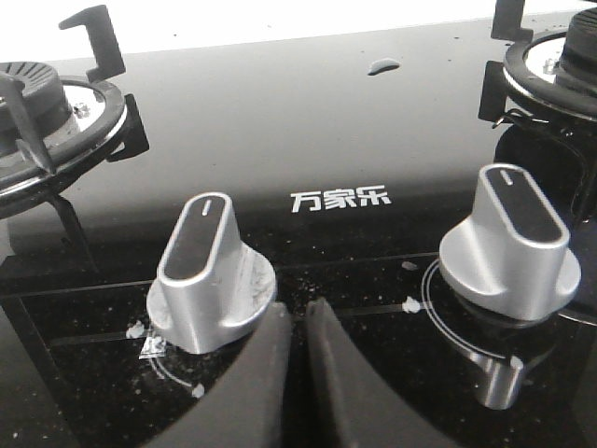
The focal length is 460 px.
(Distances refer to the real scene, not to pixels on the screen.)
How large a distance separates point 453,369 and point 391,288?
38 mm

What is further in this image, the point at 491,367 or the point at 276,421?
the point at 491,367

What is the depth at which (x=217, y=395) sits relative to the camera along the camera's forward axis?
2.67 inches

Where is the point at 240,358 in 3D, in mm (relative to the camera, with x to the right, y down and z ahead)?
(-10, 27, 82)

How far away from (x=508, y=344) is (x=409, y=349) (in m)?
0.033

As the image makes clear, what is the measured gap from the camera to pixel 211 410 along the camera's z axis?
6.4cm

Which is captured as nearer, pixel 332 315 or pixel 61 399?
pixel 332 315

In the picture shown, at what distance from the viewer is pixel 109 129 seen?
1.023 ft

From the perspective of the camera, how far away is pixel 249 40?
488mm

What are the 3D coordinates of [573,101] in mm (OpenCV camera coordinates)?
(159, -61, 270)

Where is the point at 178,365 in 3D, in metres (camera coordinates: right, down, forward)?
(-0.041, 0.055, 0.159)

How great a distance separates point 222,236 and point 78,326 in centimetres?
7.8

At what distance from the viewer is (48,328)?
0.588ft

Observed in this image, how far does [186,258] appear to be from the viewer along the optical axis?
0.451 feet

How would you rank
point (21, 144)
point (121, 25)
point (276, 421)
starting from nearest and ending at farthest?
point (276, 421) < point (21, 144) < point (121, 25)

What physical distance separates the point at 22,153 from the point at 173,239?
176 millimetres

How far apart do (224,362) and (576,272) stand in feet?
0.385

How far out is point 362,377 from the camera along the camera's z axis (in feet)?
0.236

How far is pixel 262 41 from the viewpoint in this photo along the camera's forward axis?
0.475m

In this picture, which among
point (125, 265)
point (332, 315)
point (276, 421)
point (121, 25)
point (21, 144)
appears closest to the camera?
point (276, 421)

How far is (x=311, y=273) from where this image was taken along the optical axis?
0.188 metres

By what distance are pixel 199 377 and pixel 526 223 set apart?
11.4cm

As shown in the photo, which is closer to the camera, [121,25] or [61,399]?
[61,399]
